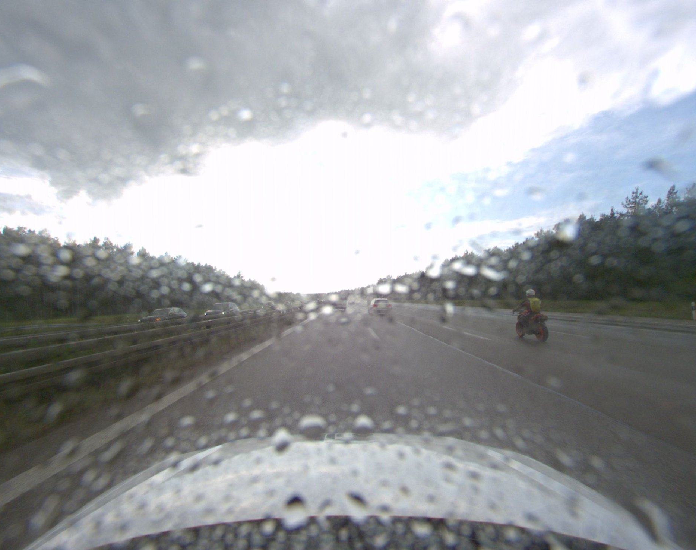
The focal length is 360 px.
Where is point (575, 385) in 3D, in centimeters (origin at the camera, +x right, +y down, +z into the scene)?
(374, 180, 595)

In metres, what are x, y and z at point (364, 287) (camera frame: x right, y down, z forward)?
(3.29, 2.76, 75.61)

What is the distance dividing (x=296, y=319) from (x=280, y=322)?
13.9ft

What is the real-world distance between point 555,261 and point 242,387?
169 feet

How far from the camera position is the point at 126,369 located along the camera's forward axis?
280 inches

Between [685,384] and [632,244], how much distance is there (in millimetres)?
39453

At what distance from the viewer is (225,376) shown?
22.5 feet

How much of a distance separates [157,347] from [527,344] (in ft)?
33.8

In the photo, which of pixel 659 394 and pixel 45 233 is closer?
pixel 659 394

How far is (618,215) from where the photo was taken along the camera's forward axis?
4481 cm

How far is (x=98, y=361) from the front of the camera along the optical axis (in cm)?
577

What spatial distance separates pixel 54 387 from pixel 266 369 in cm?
360

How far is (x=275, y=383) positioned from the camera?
6250mm

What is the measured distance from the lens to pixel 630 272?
119 ft

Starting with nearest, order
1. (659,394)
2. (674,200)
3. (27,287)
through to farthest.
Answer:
1. (659,394)
2. (674,200)
3. (27,287)

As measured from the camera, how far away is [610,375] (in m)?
6.68

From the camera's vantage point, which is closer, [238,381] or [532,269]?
[238,381]

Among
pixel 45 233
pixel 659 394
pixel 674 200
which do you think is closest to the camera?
pixel 659 394

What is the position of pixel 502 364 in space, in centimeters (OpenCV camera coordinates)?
(341, 197, 798)

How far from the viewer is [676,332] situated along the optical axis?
1407 cm

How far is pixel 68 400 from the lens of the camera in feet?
15.7

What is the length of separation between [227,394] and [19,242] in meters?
66.9

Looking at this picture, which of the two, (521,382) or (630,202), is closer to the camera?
(521,382)
